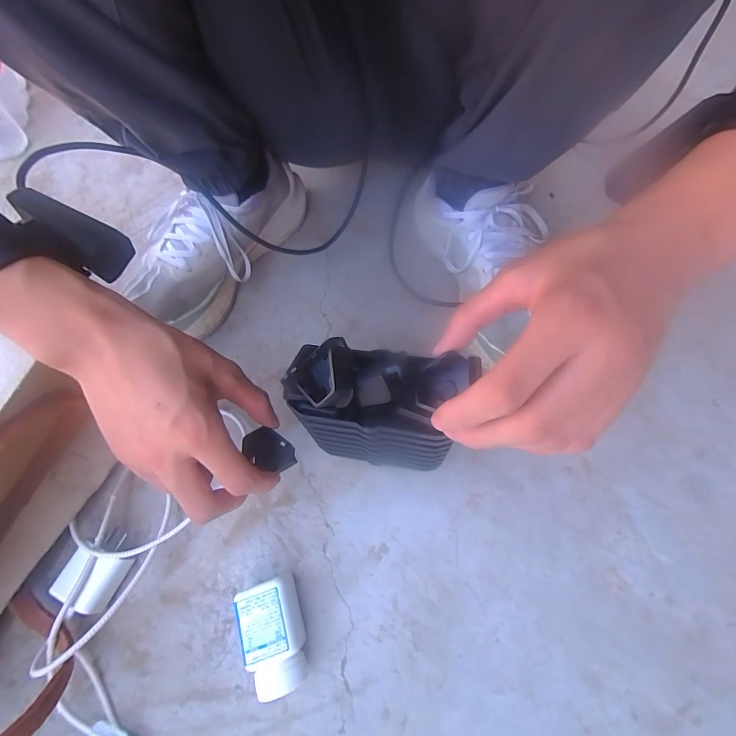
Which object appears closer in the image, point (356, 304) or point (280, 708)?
point (280, 708)

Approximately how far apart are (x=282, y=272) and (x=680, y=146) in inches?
14.51

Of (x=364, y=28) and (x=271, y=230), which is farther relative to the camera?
(x=271, y=230)

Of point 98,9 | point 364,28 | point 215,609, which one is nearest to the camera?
point 98,9

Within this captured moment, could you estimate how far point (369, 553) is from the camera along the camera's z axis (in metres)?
0.313

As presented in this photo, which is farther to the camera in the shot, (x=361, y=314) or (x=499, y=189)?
(x=361, y=314)

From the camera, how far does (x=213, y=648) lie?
0.291m

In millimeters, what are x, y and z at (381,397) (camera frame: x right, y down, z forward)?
(8, 17, 210)

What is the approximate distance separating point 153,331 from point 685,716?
440 mm

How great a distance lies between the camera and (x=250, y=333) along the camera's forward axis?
16.34 inches

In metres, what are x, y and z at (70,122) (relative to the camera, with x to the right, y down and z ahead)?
(-0.487, -0.402, 0.603)

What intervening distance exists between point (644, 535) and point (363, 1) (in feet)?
1.476

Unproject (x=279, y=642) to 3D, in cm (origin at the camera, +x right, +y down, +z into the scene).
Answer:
(-6.2, 19.1, 25.7)

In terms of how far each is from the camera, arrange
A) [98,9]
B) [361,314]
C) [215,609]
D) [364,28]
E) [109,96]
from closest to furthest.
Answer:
[98,9], [109,96], [364,28], [215,609], [361,314]

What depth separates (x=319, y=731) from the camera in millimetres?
267

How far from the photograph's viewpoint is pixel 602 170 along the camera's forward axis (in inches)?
17.33

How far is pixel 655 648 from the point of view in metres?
0.269

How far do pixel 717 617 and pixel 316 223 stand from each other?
0.541 metres

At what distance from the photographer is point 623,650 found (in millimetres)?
269

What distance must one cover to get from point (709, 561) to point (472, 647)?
20.1 cm

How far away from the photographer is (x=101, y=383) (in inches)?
8.39

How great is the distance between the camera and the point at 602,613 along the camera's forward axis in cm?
28.0

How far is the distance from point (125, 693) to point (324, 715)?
0.154 metres
